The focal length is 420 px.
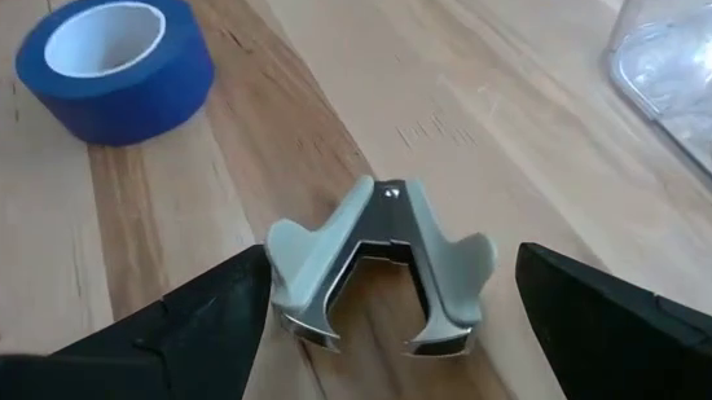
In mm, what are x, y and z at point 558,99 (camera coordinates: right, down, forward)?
(76, -38, 155)

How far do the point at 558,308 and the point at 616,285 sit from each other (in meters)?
0.013

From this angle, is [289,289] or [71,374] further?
[289,289]

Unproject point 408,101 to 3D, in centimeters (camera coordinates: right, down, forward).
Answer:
(2.0, -3.7, 15.8)

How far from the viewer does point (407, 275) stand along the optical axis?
0.121 meters

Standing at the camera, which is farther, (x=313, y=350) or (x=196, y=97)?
(x=196, y=97)

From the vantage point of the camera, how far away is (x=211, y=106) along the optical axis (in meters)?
0.162

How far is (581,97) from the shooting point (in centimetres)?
15.4

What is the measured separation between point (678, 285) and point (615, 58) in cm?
9.5

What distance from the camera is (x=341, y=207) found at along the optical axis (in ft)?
0.387

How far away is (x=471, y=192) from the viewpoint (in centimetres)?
13.5

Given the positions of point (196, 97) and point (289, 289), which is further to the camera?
point (196, 97)

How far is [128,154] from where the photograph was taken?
0.496ft

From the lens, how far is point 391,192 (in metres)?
0.121

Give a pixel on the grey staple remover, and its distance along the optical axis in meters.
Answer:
(377, 251), 0.111 meters

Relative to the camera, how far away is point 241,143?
0.151 meters

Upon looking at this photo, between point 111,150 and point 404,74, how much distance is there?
0.113m
